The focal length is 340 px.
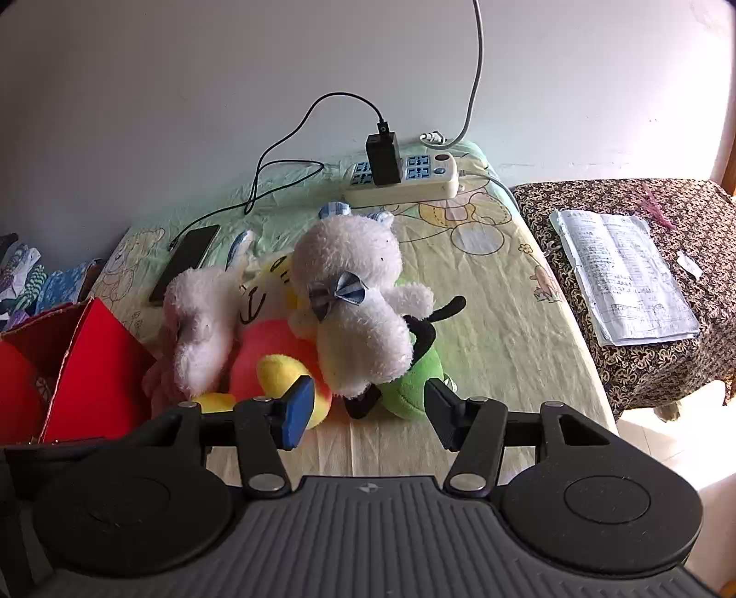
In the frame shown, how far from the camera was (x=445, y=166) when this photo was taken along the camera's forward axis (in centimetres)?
45.1

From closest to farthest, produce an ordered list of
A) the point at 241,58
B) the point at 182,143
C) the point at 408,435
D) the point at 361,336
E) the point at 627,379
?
the point at 361,336
the point at 408,435
the point at 627,379
the point at 241,58
the point at 182,143

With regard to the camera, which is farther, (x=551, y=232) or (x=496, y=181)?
(x=551, y=232)

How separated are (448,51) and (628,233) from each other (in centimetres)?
45.9

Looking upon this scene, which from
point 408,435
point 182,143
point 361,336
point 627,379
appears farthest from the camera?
point 182,143

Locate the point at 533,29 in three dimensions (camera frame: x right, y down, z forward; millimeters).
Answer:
(284, -476, 410)

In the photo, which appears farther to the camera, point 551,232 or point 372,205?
point 551,232

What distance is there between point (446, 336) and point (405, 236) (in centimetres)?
15.8

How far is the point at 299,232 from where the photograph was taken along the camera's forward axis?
1.543 ft

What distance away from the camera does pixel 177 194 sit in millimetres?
622

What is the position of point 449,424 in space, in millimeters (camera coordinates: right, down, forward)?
(24, 38, 99)

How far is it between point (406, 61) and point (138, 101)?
0.502 meters

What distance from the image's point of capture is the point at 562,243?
521mm

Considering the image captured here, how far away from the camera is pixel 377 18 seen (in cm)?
41.3

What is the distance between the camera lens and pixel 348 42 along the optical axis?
44.5 centimetres

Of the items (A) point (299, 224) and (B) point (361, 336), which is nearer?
(B) point (361, 336)

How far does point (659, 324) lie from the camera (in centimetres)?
37.6

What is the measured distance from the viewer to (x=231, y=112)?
0.515 meters

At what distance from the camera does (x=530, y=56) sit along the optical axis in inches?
17.85

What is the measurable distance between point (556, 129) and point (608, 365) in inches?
18.70

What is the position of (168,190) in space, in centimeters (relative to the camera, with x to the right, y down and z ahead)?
(-43.2, -23.3, 61.1)

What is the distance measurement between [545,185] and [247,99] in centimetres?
62.2

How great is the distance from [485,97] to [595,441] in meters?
0.628
